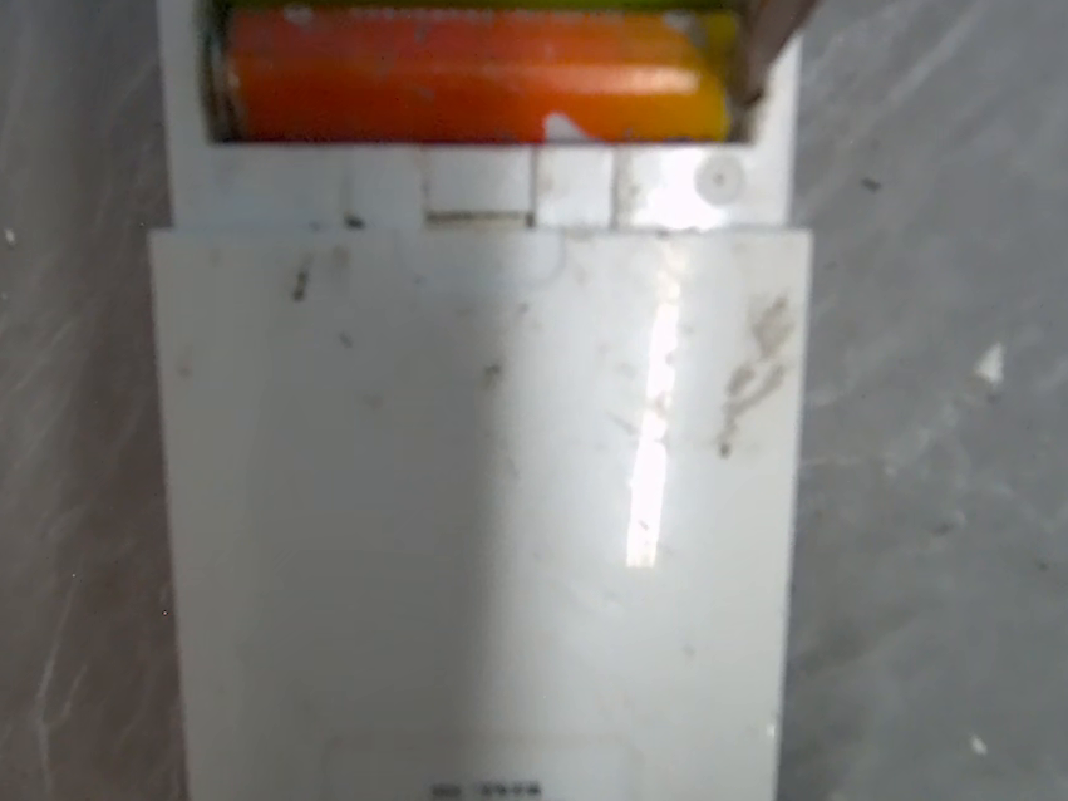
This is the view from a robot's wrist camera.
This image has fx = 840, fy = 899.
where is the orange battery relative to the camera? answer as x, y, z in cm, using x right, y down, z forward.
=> (-1.4, -2.5, 6.8)
